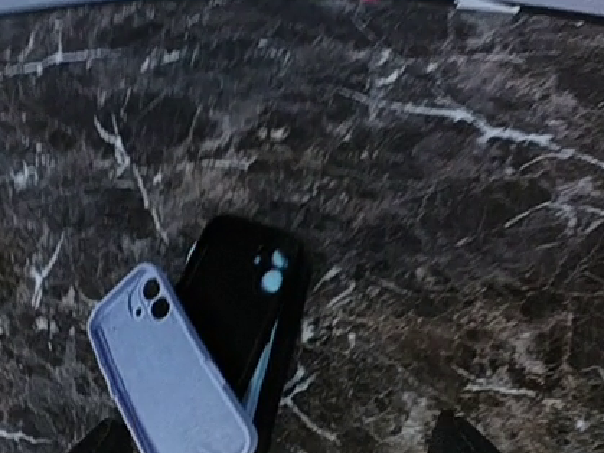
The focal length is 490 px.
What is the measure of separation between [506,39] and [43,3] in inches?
23.50

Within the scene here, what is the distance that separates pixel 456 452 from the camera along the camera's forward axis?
0.088 metres

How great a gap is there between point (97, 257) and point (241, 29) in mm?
260

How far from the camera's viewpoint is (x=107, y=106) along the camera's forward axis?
0.455m

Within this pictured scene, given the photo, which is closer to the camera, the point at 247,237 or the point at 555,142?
the point at 247,237

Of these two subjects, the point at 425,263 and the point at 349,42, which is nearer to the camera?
the point at 425,263

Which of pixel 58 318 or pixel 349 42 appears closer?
pixel 58 318

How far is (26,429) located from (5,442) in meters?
0.027

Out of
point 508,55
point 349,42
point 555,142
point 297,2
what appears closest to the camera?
point 555,142

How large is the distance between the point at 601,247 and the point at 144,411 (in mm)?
339

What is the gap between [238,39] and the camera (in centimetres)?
45.7

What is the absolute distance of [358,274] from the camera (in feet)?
1.128

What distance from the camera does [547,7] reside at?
16.49 inches

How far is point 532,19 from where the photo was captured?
40.9 centimetres

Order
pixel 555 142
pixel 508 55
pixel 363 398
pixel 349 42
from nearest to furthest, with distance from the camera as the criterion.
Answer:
pixel 363 398 → pixel 555 142 → pixel 508 55 → pixel 349 42

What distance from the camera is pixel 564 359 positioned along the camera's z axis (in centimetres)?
29.2

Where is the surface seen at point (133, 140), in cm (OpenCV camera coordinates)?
(-15.4, -7.8, 43.0)

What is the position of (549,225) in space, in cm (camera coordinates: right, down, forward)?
(18.1, 0.1, 33.1)

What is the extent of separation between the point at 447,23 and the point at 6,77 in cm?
51.1

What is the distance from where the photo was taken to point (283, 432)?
308 mm

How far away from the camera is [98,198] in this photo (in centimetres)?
41.0

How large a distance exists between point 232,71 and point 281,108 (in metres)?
0.070

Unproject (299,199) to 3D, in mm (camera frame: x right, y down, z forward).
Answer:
(-2, -20, 375)
